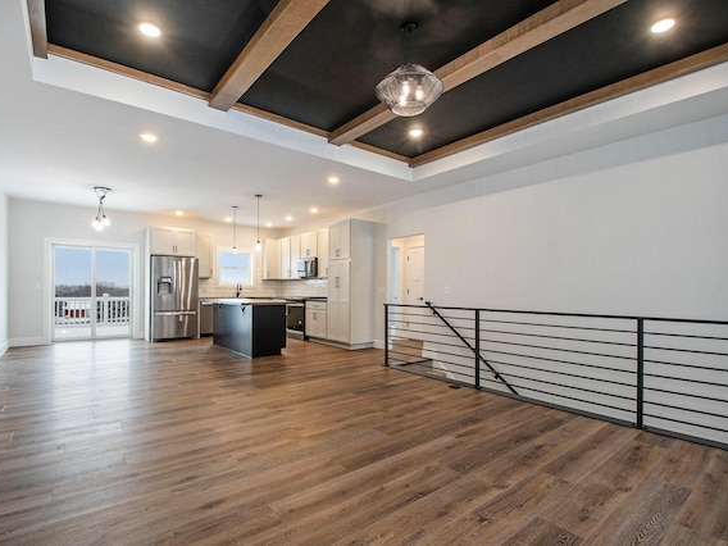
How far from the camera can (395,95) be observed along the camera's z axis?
2759 mm

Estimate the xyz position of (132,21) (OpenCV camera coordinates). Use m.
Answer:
(-1.63, -1.77, 2.62)

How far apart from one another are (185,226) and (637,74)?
8688mm

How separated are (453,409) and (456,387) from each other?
0.84 metres

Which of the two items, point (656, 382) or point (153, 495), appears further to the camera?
point (656, 382)

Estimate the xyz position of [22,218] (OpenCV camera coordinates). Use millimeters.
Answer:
(-6523, -1039, 7055)

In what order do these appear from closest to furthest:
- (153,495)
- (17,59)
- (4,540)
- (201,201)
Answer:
(4,540), (153,495), (17,59), (201,201)

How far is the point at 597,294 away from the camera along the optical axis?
4.42 meters

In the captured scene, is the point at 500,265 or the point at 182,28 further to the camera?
the point at 500,265

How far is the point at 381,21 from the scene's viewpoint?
8.73 ft

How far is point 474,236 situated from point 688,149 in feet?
8.29

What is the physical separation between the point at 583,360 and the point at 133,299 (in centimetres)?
855

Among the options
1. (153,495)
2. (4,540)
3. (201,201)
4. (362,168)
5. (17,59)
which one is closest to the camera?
(4,540)

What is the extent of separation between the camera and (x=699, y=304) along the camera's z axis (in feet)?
12.2

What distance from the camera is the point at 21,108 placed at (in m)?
3.38

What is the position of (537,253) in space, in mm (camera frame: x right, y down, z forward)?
(2230, -256, 4975)

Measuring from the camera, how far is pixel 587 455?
2818mm

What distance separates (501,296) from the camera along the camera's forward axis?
17.5 ft

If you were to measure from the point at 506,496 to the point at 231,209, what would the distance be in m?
7.09

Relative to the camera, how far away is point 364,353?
6.84m

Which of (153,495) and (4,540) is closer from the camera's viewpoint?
(4,540)

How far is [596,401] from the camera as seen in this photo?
4.43m

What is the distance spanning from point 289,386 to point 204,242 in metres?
5.94
